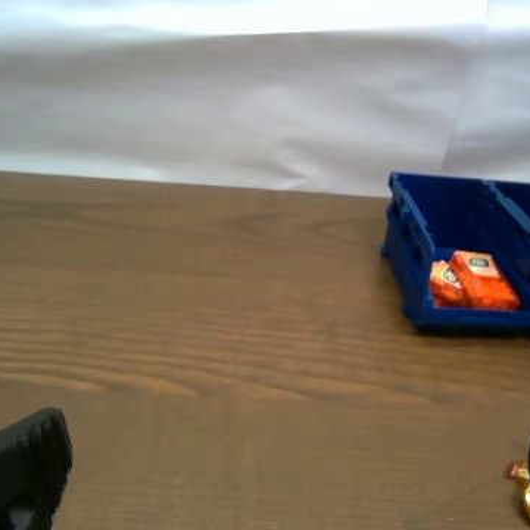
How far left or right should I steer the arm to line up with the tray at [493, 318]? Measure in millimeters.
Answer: 144 millimeters to the right
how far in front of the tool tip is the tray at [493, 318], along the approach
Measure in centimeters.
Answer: approx. 25.5 centimeters
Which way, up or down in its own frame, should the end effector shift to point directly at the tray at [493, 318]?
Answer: down
